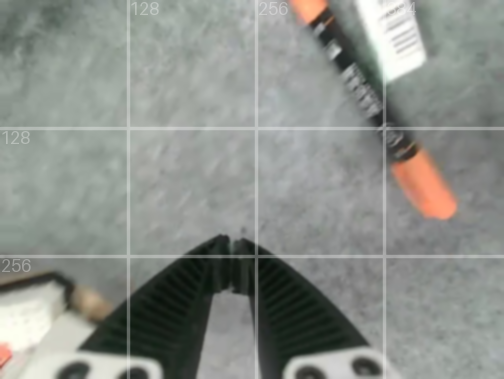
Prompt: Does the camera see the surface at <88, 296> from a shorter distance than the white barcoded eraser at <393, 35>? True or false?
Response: False.

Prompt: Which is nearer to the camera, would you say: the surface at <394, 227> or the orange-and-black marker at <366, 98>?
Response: The orange-and-black marker at <366, 98>.

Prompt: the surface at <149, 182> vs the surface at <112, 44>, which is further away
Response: The surface at <149, 182>.

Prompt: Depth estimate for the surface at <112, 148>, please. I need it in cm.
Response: 18.8 centimetres.

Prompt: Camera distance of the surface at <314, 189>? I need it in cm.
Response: 18.7 centimetres.

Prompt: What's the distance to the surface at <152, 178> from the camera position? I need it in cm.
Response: 19.4 centimetres.

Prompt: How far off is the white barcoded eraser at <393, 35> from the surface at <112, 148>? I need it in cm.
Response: 14.5 centimetres.

